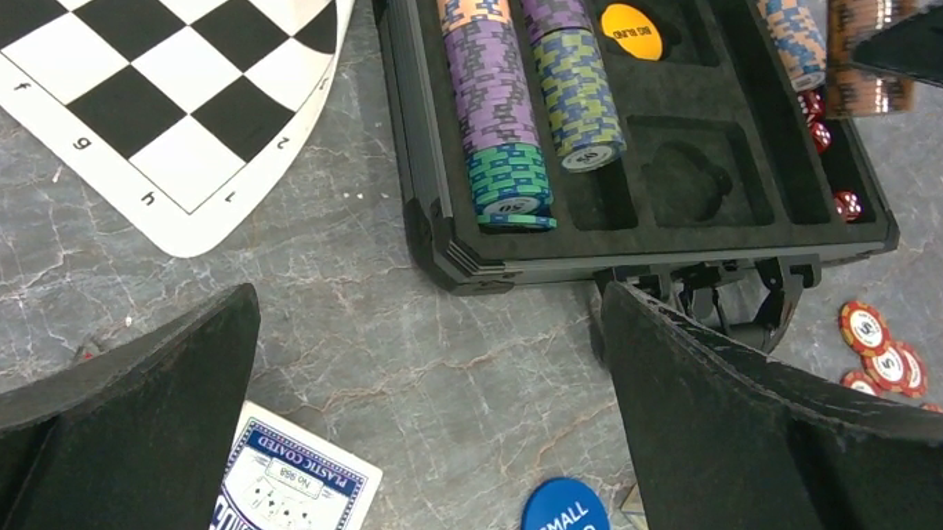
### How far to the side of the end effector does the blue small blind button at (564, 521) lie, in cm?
right: 6.3 centimetres

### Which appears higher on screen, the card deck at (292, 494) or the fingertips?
the fingertips

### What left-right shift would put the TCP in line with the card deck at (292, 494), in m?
left: 0.055 metres

